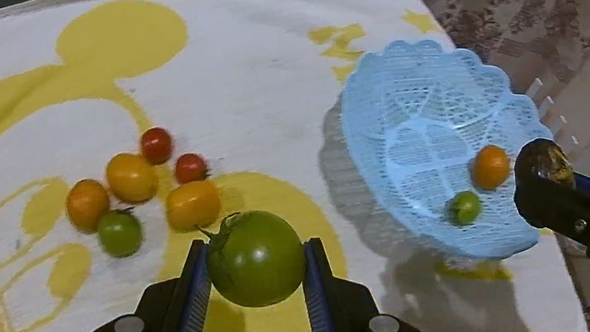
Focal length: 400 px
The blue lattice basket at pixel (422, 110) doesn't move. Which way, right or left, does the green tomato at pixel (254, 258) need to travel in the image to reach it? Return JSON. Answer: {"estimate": "right"}
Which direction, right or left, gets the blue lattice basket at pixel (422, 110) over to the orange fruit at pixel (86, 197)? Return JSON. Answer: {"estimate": "left"}
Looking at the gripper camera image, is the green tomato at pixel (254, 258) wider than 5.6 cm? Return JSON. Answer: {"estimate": false}
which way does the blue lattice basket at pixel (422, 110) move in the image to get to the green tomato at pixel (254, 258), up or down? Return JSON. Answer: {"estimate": "down"}
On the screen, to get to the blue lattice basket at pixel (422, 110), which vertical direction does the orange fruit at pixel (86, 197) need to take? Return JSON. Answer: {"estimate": "up"}
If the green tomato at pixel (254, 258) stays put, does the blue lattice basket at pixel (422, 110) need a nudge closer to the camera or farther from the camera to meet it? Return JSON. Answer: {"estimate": "closer"}
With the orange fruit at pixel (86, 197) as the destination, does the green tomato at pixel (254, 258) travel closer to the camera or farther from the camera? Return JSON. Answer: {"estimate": "farther"}
